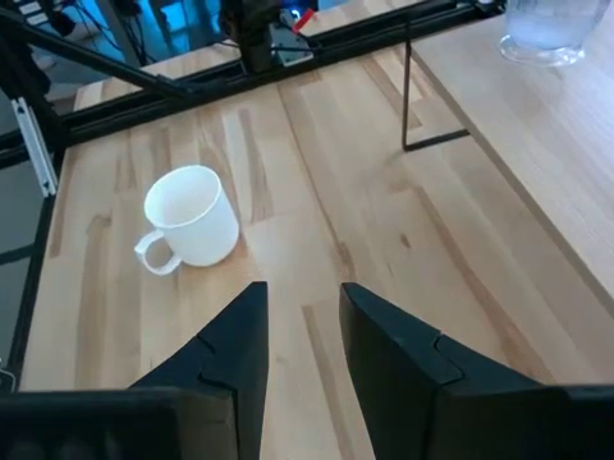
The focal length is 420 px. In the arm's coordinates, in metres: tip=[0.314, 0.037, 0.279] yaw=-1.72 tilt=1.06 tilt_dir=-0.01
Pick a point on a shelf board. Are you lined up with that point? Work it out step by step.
Shelf board: at (583, 168)
Where the gripper would land if it went straight down: below the picture
Offset right in the picture ≈ 0.174 m
Offset up in the picture ≈ 0.160 m
Picture right, in the arm's axes = (cos(yaw), sin(yaw)) = (cos(-1.72), sin(-1.72)) = (-0.149, -0.989)
Picture up, in the arm's axes = (-sin(yaw), cos(yaw)) = (0.989, -0.149)
Move = offset right * picture right + offset up * picture up = 0.174 * (-0.149, -0.989) + 0.160 * (0.989, -0.149) = (0.132, -0.196) m
Goal = tip + move = (0.314, 0.037) + (0.132, -0.196) = (0.446, -0.159) m
Length of the move = sqrt(0.132^2 + (-0.196)^2) = 0.236 m
Lined up (within 0.02 m)? 0.236 >= 0.02, so no
